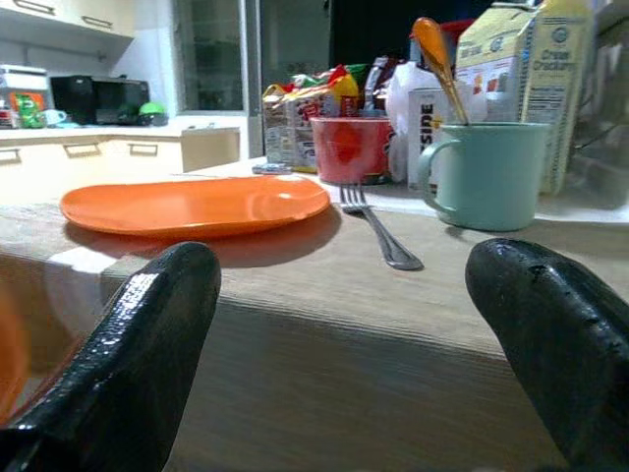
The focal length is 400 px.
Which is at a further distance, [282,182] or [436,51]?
[282,182]

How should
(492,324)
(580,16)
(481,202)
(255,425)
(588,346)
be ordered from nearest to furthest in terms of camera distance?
(588,346)
(492,324)
(255,425)
(481,202)
(580,16)

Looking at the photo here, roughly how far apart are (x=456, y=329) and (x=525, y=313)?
89 mm

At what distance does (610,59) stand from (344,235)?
1.485 ft

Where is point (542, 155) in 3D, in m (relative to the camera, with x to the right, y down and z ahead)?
(0.170, -0.055, 0.295)

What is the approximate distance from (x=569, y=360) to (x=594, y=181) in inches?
19.66

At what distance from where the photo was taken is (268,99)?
0.632 meters

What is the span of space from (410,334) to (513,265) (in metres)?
0.088

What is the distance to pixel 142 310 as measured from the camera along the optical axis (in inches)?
2.64

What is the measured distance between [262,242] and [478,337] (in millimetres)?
152

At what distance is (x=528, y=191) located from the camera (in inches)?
11.71

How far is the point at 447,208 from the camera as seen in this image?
31.0 cm

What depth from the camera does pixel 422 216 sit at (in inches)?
13.45

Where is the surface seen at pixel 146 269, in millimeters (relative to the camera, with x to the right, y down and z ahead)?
(-33, 8, 79)

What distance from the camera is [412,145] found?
1.460 feet

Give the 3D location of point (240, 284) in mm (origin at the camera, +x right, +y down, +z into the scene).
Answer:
(-38, 28, 205)

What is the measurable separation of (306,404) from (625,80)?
0.501m

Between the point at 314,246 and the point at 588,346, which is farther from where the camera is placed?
the point at 314,246

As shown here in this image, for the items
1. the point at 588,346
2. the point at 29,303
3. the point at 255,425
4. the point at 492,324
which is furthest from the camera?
the point at 29,303

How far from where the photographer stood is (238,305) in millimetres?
191

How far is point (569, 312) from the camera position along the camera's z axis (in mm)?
66

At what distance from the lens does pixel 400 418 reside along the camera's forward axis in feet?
0.560
